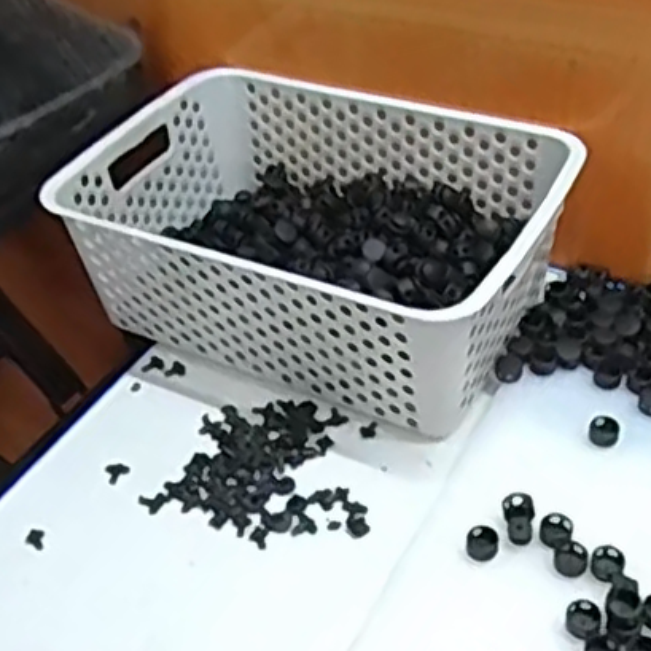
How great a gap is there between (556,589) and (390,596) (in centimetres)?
8.5

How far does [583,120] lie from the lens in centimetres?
64.6

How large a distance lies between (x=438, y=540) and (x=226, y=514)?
125 mm

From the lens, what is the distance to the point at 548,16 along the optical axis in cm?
62.5

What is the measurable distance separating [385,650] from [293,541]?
88 millimetres

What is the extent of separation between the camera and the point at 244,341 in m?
0.62

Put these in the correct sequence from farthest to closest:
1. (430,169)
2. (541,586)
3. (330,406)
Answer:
(430,169), (330,406), (541,586)

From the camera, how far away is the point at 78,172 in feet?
2.14

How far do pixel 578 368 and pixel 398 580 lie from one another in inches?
7.25

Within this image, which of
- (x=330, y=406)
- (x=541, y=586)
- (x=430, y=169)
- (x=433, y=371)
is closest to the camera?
(x=541, y=586)

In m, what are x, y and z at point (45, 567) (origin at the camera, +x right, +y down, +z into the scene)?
(-0.159, 0.137, 0.554)

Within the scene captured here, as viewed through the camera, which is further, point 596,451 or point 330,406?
point 330,406

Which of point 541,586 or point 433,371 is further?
point 433,371

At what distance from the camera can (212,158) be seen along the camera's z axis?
0.78 metres

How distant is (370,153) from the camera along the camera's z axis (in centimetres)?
71.7

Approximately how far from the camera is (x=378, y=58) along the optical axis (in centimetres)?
77.1

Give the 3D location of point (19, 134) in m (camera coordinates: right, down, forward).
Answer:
(-0.212, -0.132, 0.673)

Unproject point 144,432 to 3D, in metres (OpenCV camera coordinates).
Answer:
(-0.115, 0.068, 0.618)

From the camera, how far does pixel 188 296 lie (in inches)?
24.36

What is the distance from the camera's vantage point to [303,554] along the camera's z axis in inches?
21.17

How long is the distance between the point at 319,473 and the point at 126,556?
12.0 centimetres

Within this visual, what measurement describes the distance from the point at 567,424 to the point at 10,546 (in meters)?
0.33

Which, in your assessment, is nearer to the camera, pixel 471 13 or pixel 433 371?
pixel 433 371
